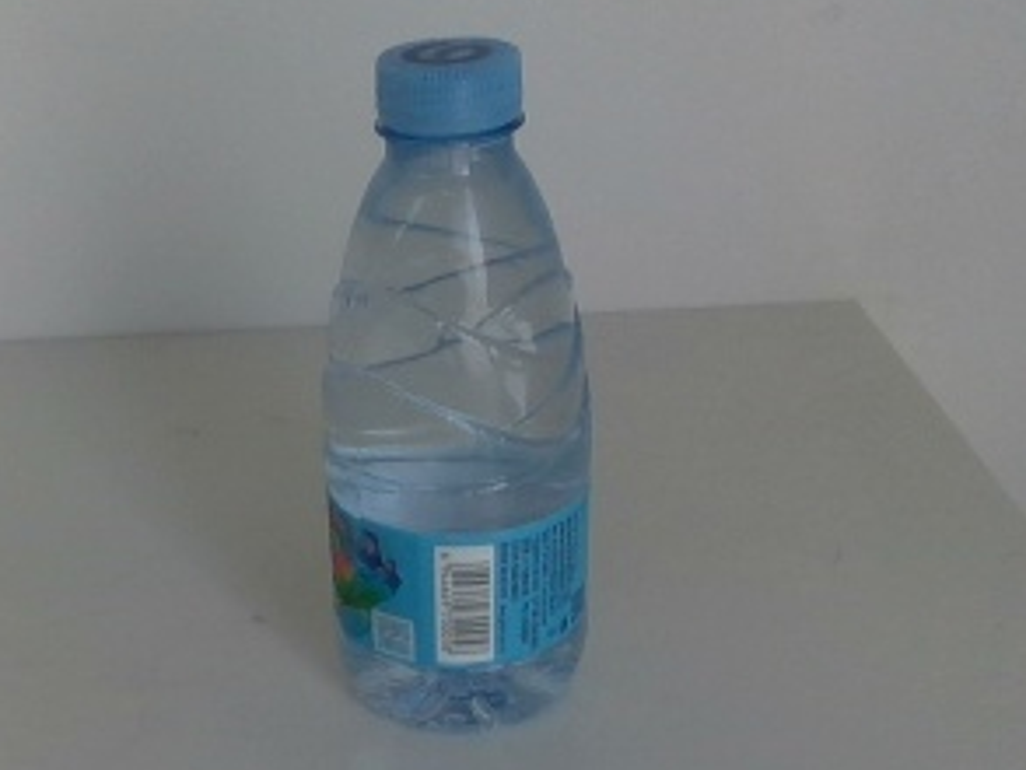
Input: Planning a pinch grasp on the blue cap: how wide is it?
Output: About 30 millimetres.
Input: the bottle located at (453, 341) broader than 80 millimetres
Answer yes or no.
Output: No.
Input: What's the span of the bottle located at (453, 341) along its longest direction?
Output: About 167 millimetres.
